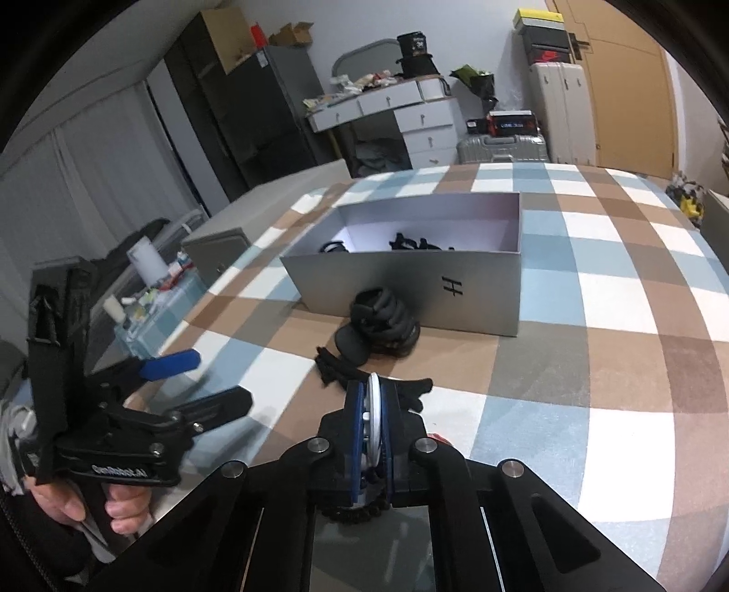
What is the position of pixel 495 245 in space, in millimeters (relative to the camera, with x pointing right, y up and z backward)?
(110, 63, -229)

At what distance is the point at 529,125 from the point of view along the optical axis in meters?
0.95

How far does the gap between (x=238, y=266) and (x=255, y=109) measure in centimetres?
204.3

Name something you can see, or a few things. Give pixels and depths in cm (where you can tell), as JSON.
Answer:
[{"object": "long black clip", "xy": [337, 369], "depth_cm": 18.7}, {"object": "open grey box", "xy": [410, 292], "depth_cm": 18.5}, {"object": "black bead bracelet", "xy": [356, 515]}, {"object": "grey ring-shaped bangle", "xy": [375, 419]}]

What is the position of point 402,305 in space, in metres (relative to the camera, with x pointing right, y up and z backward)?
(0.018, 0.007, -0.175)

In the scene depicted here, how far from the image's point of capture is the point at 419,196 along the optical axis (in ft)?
0.76

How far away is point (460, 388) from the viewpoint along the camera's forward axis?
0.16 metres

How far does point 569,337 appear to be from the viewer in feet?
0.50

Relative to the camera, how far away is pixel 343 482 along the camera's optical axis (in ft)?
0.22

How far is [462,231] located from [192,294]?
34.83 inches

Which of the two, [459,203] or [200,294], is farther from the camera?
[200,294]

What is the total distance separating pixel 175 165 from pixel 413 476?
11.867 ft

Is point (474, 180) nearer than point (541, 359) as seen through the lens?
No

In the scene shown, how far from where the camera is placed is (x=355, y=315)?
7.12 inches

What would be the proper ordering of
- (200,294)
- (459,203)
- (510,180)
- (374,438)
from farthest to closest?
(200,294) → (510,180) → (459,203) → (374,438)

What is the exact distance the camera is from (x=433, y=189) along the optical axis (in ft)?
1.36

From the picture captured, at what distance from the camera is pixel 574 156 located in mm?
1048

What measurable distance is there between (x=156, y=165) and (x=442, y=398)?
12.366 feet
